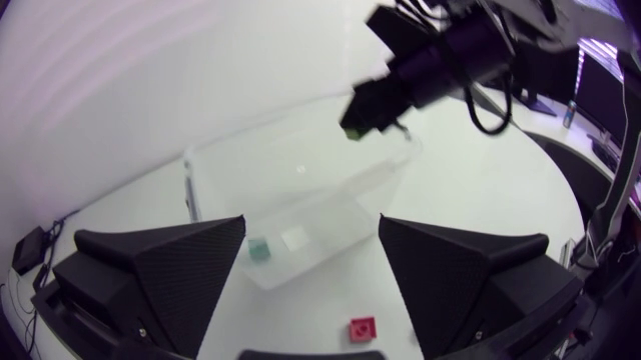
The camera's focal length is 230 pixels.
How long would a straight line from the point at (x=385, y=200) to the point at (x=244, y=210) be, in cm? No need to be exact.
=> 27 centimeters
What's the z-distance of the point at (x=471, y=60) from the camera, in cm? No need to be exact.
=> 14 centimeters
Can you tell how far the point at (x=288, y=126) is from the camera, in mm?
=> 680 millimeters
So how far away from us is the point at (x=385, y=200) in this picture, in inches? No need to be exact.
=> 13 inches
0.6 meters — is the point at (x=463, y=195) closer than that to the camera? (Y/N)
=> Y
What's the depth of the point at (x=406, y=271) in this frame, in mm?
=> 78 millimeters
